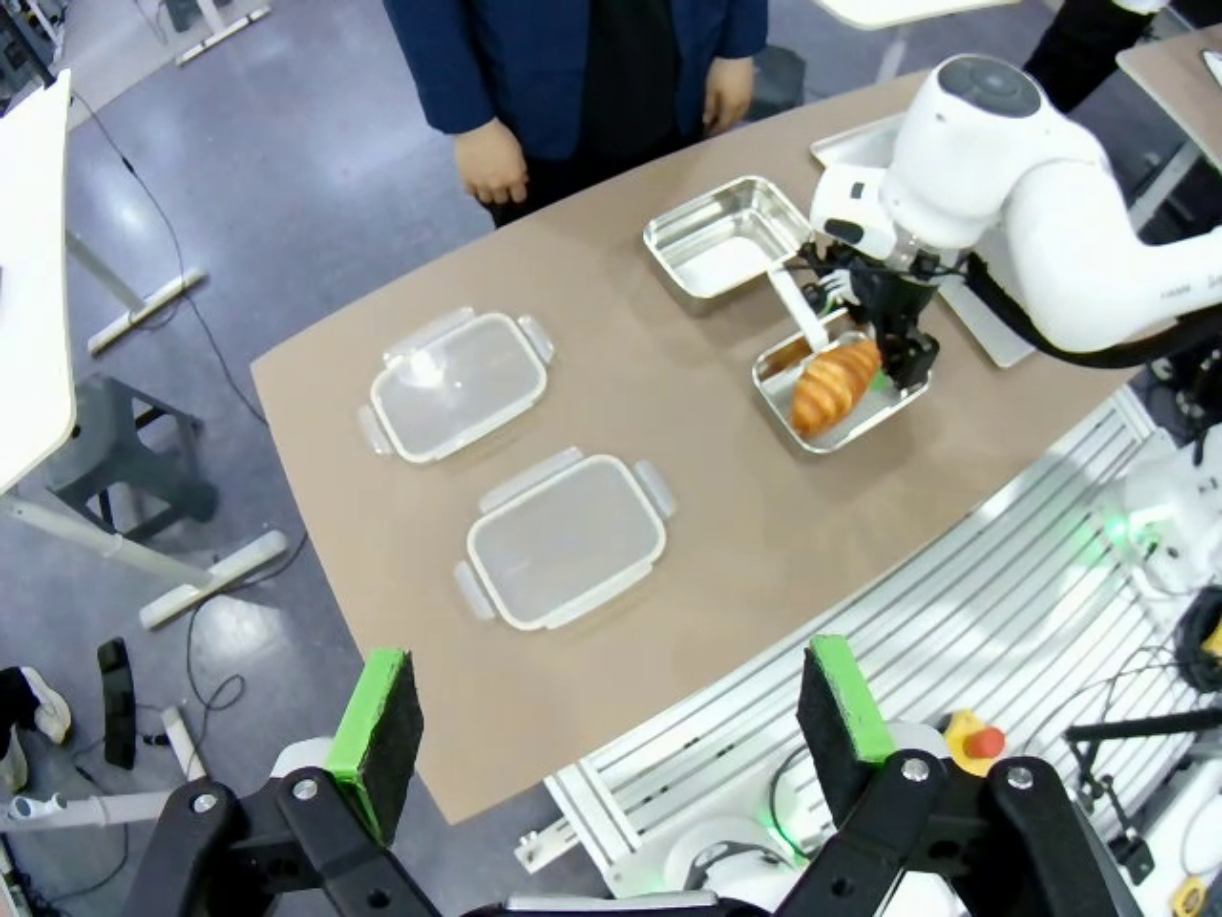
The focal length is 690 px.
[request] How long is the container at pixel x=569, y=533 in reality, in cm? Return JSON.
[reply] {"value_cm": 23.6}
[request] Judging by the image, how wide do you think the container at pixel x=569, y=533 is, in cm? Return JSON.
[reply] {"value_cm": 16.2}
